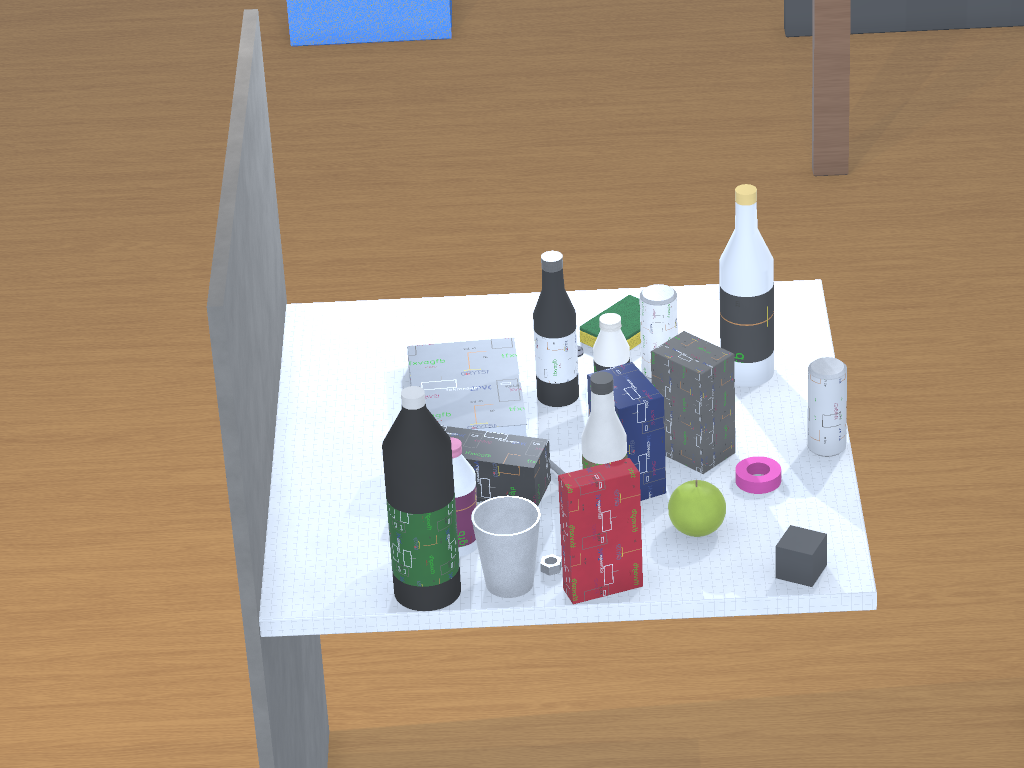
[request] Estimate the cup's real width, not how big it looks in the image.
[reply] 0.08 metres
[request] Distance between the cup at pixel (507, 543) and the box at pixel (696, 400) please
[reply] 0.38 metres
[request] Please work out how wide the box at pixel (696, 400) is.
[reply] 0.10 metres
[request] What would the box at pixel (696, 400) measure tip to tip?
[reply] 0.18 metres
